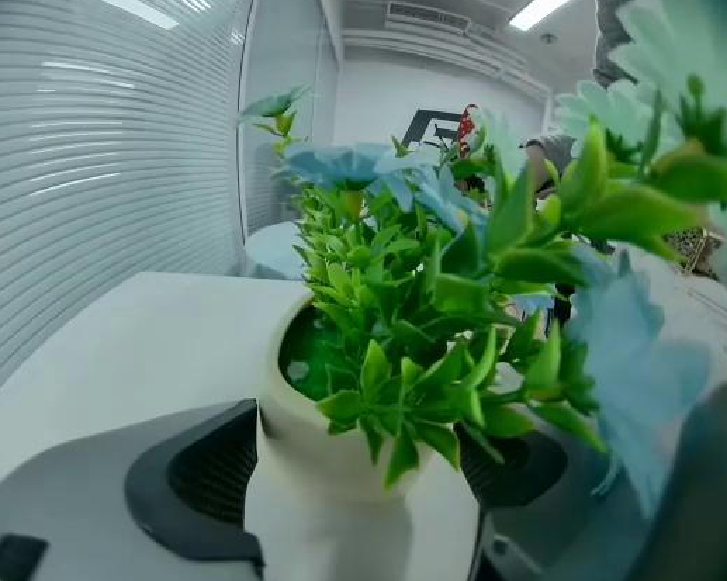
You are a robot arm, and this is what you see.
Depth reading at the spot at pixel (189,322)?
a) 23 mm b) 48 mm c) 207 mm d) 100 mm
c)
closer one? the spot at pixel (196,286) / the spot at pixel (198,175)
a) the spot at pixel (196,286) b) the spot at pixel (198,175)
a)
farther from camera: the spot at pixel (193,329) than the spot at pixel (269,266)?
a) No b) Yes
a)
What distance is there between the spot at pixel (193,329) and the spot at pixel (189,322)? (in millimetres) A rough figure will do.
18 mm
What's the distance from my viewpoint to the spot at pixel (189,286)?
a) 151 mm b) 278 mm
b)
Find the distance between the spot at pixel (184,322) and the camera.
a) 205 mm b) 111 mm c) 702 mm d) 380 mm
a)
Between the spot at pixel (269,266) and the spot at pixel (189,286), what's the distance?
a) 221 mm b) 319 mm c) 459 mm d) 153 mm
a)
